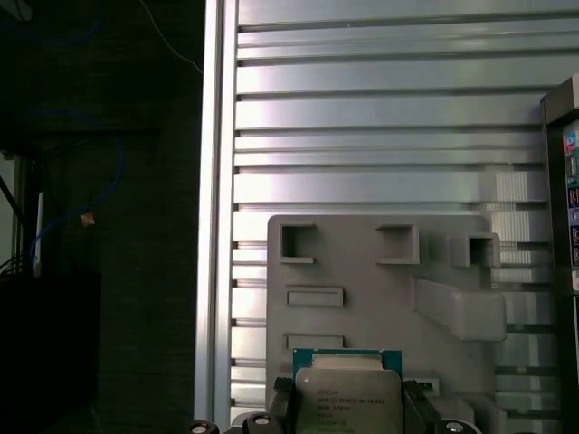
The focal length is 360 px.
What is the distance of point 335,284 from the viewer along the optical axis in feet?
1.16

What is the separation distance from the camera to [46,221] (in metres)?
1.27

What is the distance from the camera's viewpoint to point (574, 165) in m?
0.32

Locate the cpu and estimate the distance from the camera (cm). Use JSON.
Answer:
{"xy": [348, 398], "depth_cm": 14.4}

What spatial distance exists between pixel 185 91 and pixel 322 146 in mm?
1049

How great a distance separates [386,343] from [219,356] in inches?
6.53

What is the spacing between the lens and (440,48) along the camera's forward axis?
36.5 centimetres

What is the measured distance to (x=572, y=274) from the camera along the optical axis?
322 millimetres

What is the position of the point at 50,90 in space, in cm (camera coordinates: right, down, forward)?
(-88.4, -48.8, 131.2)

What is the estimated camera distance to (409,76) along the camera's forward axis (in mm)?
366

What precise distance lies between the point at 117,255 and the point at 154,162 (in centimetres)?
35.0

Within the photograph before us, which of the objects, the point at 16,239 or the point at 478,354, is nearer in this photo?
the point at 478,354

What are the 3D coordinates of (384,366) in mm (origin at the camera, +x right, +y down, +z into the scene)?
(42, 63, 157)

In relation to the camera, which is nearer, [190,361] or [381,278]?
[381,278]

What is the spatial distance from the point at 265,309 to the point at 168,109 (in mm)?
1099

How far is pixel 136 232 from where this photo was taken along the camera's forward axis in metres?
1.24

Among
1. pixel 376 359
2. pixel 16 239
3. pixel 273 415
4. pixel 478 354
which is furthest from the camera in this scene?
pixel 16 239

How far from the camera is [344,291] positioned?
0.35 metres
